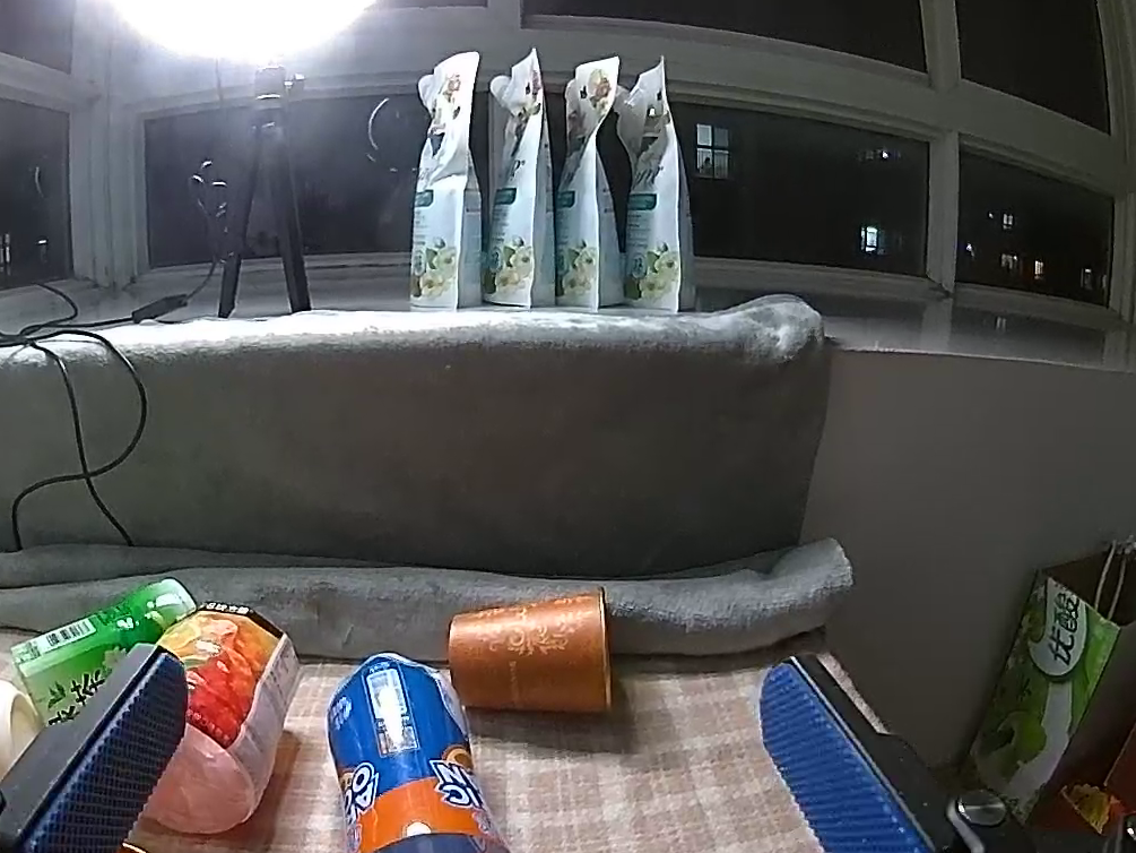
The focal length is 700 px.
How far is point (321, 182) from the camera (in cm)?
114.6
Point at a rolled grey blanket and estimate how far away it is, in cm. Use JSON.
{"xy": [330, 593], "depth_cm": 41.9}
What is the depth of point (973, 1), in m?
0.93
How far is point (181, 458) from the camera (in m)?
0.44
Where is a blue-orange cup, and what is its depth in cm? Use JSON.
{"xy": [415, 791], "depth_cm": 23.9}
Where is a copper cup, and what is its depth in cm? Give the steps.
Position in the image: (534, 649)
Edges: (522, 602), (537, 711)
Size in pixels = sqrt((537 - 522)^2 + (711 - 602)^2) = 110 px
Real size ≈ 5.9 cm
Depth = focal length * real size / size in pixels = 700 * 5.9 / 110 = 37.5 cm
